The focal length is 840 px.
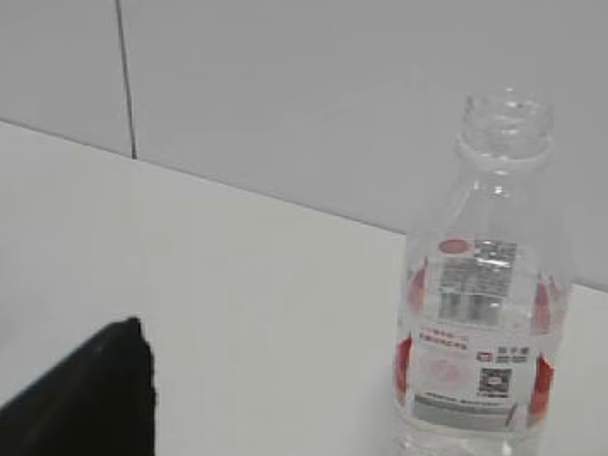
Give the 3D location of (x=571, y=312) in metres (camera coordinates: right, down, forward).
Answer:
(0.165, 0.053, 0.509)

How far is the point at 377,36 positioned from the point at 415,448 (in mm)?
297

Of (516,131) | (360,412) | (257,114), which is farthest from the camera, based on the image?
(257,114)

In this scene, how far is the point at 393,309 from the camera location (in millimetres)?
516

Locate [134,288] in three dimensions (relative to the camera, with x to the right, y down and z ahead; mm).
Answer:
(-105, 38, 544)

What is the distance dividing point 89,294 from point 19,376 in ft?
0.255

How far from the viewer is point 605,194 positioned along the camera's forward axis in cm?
50.3

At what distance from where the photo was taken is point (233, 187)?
0.650 meters

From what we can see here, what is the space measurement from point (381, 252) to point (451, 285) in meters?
0.303

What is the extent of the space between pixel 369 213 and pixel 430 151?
0.238ft

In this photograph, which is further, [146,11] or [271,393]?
[146,11]

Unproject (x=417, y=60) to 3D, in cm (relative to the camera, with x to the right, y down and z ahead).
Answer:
(7.1, -10.5, 52.2)

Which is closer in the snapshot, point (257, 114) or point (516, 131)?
point (516, 131)

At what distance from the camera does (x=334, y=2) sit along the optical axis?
530mm

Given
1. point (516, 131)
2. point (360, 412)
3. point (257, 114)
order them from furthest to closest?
1. point (257, 114)
2. point (360, 412)
3. point (516, 131)

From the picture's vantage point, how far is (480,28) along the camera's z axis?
49.2 centimetres

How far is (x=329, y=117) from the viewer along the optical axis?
573mm

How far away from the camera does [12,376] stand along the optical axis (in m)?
0.473

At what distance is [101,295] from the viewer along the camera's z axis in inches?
21.12

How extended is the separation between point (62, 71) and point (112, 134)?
0.060 meters

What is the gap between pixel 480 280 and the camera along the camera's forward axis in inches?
10.26

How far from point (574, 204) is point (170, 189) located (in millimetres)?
299

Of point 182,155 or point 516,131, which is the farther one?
point 182,155
